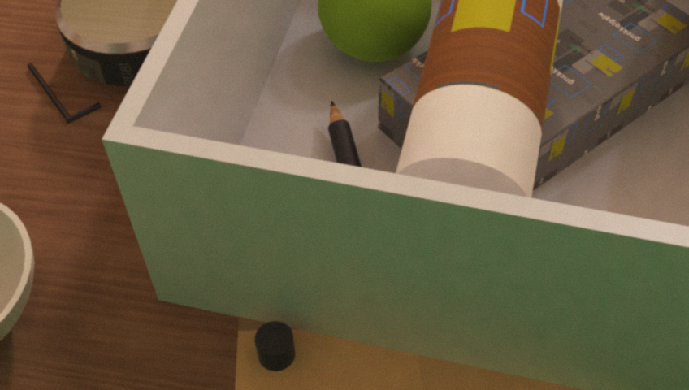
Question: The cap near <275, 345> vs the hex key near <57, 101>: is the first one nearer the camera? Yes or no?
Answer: Yes.

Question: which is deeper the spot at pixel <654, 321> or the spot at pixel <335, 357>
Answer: The spot at pixel <335, 357>.

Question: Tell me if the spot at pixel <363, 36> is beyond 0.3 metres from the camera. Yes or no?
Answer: Yes.

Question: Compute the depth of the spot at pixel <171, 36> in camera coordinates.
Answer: About 0.377 metres.

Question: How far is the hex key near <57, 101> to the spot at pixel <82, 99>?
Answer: About 0.014 metres.

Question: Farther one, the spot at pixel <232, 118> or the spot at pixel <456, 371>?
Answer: The spot at pixel <232, 118>.

